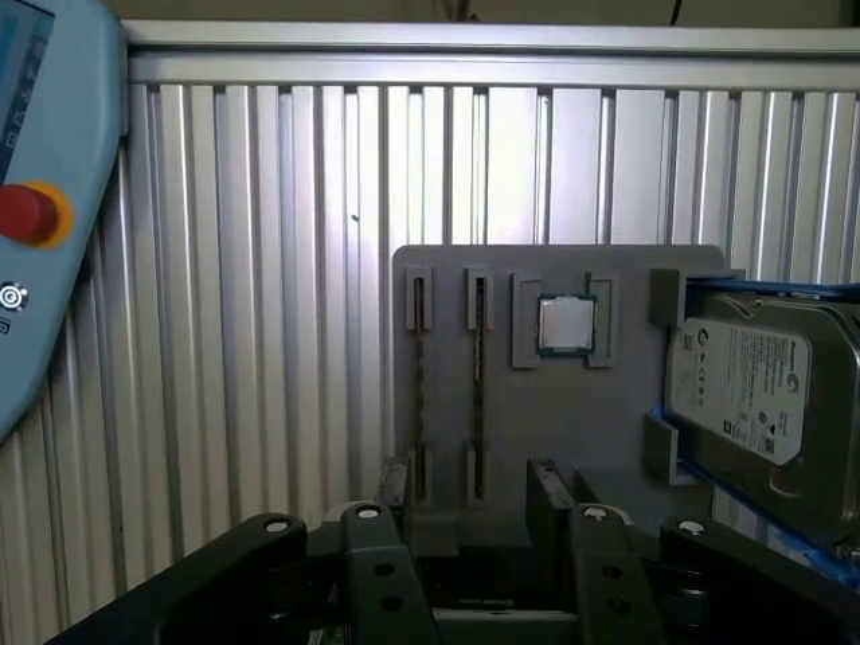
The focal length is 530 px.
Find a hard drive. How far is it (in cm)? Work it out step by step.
Pixel: (751, 389)
Edge pixels: (762, 296), (762, 511)
Apparent span = 511 − 296 = 215 px
Physical span ≈ 9.9 cm
Distance = focal length × physical span / apparent span = 530 × 9.9 / 215 = 24.4 cm
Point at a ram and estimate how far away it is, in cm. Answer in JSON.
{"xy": [418, 389], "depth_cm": 33.4}
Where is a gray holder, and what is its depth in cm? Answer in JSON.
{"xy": [563, 430], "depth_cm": 34.0}
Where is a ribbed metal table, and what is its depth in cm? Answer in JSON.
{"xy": [269, 269], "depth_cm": 33.3}
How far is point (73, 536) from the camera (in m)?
0.35
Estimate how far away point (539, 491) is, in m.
0.14
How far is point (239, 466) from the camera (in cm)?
34.9
